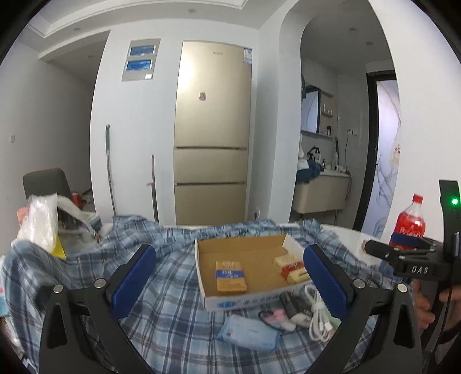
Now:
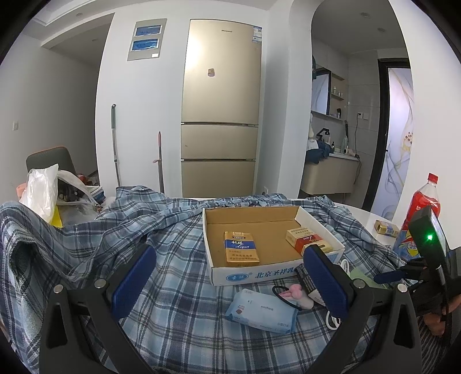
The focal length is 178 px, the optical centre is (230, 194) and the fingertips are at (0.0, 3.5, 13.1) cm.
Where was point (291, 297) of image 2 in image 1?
[275, 321]
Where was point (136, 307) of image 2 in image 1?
[138, 330]
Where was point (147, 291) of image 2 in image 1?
[148, 316]
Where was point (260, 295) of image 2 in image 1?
[247, 320]
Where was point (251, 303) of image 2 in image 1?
[239, 327]
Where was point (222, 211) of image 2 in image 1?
[213, 241]
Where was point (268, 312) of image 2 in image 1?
[253, 334]
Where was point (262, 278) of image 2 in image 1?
[250, 304]
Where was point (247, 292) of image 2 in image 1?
[235, 318]
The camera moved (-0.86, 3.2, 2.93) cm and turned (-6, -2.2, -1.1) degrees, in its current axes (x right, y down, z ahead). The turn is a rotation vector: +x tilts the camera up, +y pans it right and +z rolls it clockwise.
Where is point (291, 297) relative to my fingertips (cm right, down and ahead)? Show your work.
Match in image 1: (275, 321)
Lens distortion: too large to triangulate
Depth ~ 19.1 cm
Right of the camera ~ 7.9 cm
Down from the camera ~ 13.4 cm
From the fingertips = (right, down, depth) - fingertips = (7.9, 13.4, 19.1) - (0.0, 3.5, 13.1) = (7.9, 9.9, 6.0) cm
Would closing now pinch that exact spot? no
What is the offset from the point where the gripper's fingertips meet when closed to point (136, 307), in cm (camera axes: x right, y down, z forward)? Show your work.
Match in image 1: (138, 330)
Lens distortion: too large to triangulate
Depth ~ 17.0 cm
Right of the camera ~ -12.2 cm
Down from the camera ~ 14.7 cm
From the fingertips = (right, down, depth) - fingertips = (-12.2, 14.7, 17.0) - (0.0, 3.5, 13.1) = (-12.2, 11.2, 3.9) cm
Would closing now pinch that exact spot? no
